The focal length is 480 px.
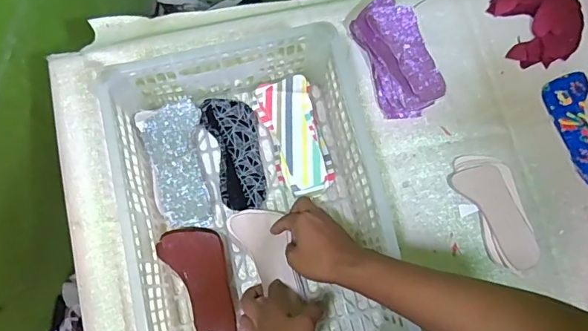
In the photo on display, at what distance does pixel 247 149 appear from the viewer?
70.9cm

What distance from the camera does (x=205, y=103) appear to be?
0.71 meters

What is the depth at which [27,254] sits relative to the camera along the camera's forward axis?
1005 mm

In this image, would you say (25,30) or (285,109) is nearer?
(285,109)

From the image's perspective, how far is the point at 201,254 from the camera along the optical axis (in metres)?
0.64

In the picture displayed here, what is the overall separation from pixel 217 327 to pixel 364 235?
0.24 m

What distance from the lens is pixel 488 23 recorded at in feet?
2.58

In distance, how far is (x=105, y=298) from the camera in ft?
2.15

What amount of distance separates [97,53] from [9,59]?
23.8 cm

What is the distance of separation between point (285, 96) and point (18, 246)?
67.6cm

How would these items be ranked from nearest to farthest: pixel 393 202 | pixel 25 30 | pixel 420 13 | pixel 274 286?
pixel 274 286, pixel 393 202, pixel 420 13, pixel 25 30

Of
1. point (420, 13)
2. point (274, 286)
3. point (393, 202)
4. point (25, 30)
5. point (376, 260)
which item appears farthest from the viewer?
point (25, 30)

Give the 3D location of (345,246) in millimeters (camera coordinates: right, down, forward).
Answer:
(59, 95, 551)

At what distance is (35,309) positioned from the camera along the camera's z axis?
1074 mm

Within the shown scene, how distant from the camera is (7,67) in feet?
2.83

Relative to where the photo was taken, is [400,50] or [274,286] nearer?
[274,286]

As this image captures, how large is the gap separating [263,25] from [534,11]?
438 millimetres

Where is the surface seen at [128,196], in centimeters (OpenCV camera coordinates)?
(-20.4, 3.8, 58.3)

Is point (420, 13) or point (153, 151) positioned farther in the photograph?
point (420, 13)

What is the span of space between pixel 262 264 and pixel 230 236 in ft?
0.22

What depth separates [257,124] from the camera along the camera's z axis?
2.379 ft

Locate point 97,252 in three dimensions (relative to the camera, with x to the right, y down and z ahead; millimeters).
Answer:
(-280, 125, 670)

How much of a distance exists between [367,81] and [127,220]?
1.379 feet
